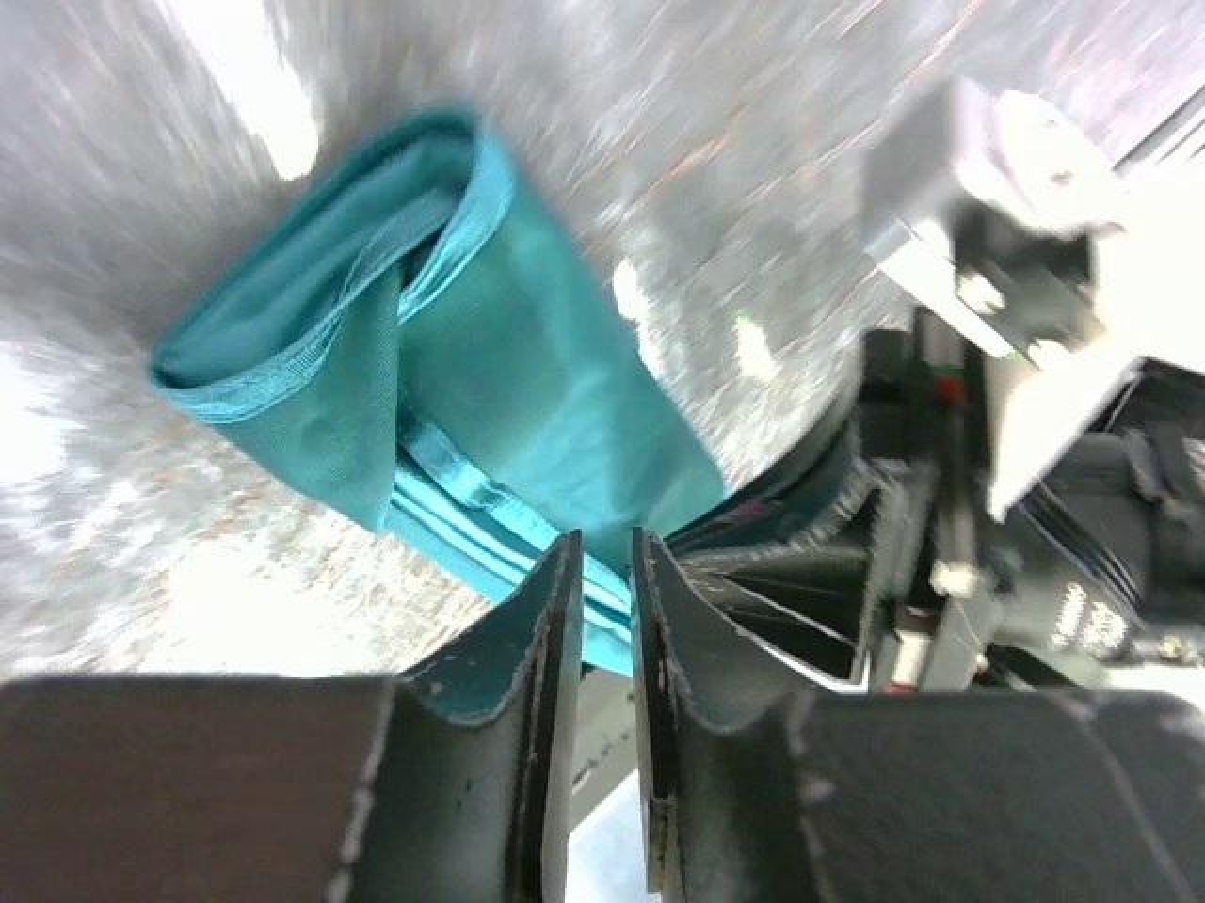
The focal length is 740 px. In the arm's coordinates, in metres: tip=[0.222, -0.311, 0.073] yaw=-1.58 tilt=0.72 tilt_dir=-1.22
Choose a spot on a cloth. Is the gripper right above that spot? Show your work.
Cloth: pixel (420, 356)
Spot straight below the gripper: (456, 420)
Error right in the picture ≈ -0.004 m
Error up in the picture ≈ 0.019 m
Picture right, in the arm's axes = (cos(yaw), sin(yaw)) = (cos(-1.58), sin(-1.58)) = (-0.009, -1.000)
Picture up, in the arm's axes = (-sin(yaw), cos(yaw)) = (1.000, -0.009)
Move = error right × picture right + error up × picture up = -0.004 × (-0.009, -1.000) + 0.019 × (1.000, -0.009) = (0.019, 0.004) m
Goal = tip + move = (0.222, -0.311) + (0.019, 0.004) = (0.241, -0.307) m
Distance to move = √(0.019² + 0.004²) = 0.019 m
Lined up (within 0.02 m)? 0.019 < 0.02, so yes
